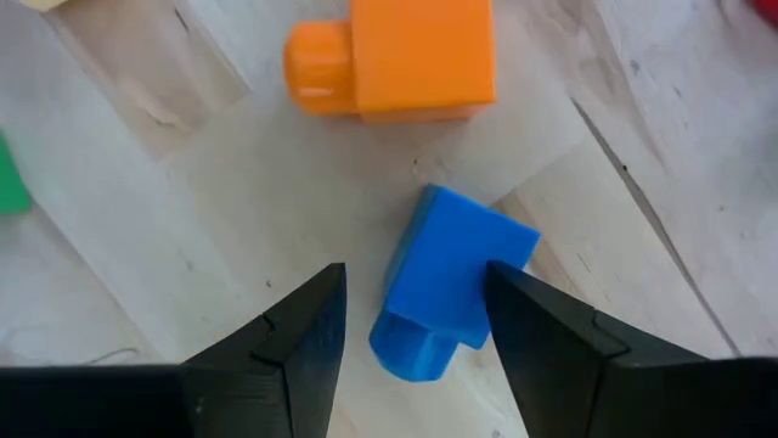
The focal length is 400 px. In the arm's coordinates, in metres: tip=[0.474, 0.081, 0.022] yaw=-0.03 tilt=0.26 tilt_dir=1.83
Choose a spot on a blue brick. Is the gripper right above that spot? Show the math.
Blue brick: pixel (450, 286)
Going straight down, the gripper lands at: (426, 282)
Offset right in the picture ≈ 0.007 m
Offset up in the picture ≈ -0.001 m
Picture right, in the arm's axes = (cos(yaw), sin(yaw)) = (cos(-0.03), sin(-0.03)) = (1.000, -0.030)
Picture up, in the arm's axes = (-sin(yaw), cos(yaw)) = (0.030, 1.000)
Move = offset right · picture right + offset up · picture up = 0.007 · (1.000, -0.030) + (-0.001) · (0.030, 1.000) = (0.007, -0.001) m
Goal = tip + move = (0.474, 0.081) + (0.007, -0.001) = (0.481, 0.080) m
Length of the move = √(0.007² + (-0.001)²) = 0.007 m
Lined up (within 0.02 m)? 0.007 < 0.02, so yes
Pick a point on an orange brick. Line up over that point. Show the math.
Orange brick: pixel (407, 55)
Going straight down, the gripper lands at: (426, 282)
Offset right in the picture ≈ -0.006 m
Offset up in the picture ≈ 0.061 m
Picture right, in the arm's axes = (cos(yaw), sin(yaw)) = (cos(-0.03), sin(-0.03)) = (1.000, -0.030)
Picture up, in the arm's axes = (-sin(yaw), cos(yaw)) = (0.030, 1.000)
Move = offset right · picture right + offset up · picture up = -0.006 · (1.000, -0.030) + 0.061 · (0.030, 1.000) = (-0.004, 0.061) m
Goal = tip + move = (0.474, 0.081) + (-0.004, 0.061) = (0.470, 0.142) m
Length of the move = √((-0.004)² + 0.061²) = 0.061 m
Lined up to begin with (within 0.02 m)? 0.061 ≥ 0.02, so no
